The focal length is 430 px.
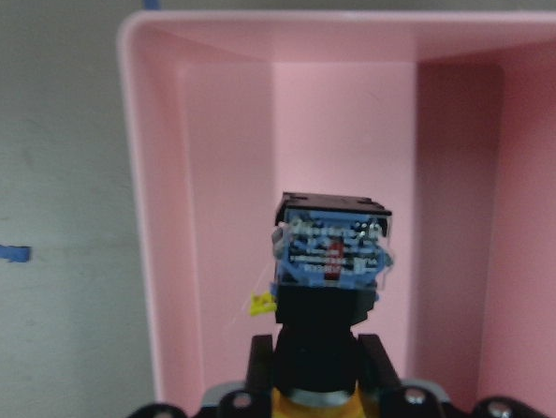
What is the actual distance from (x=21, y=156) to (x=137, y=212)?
3.38 inches

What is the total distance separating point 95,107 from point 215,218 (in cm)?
11.2

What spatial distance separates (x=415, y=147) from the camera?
291 mm

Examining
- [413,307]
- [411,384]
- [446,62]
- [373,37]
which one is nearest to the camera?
[411,384]

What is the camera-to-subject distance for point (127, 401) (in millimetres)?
341

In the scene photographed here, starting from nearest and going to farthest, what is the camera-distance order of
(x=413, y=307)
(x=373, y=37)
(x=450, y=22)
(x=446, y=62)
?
(x=450, y=22) < (x=373, y=37) < (x=446, y=62) < (x=413, y=307)

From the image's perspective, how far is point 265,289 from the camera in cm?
30.5

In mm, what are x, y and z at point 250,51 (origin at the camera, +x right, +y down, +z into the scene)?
(-17, -95, 260)

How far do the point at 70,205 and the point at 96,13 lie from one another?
0.131 metres

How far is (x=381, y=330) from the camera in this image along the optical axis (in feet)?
1.040

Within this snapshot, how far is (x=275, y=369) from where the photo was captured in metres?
0.141

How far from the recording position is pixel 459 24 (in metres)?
0.220

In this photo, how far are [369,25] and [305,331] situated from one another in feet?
0.543

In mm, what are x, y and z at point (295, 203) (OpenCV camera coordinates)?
(5, -2, 135)

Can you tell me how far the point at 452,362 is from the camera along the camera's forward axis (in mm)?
323

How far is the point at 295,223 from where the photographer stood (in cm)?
13.0

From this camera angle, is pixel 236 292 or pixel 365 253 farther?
pixel 236 292

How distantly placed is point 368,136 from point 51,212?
22.8 cm

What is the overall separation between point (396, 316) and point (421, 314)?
18 mm

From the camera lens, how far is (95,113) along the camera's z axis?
11.71 inches

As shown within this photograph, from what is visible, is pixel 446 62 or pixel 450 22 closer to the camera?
pixel 450 22

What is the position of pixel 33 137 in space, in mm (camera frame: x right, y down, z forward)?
(-168, -49, 298)

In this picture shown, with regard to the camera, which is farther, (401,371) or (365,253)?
(401,371)
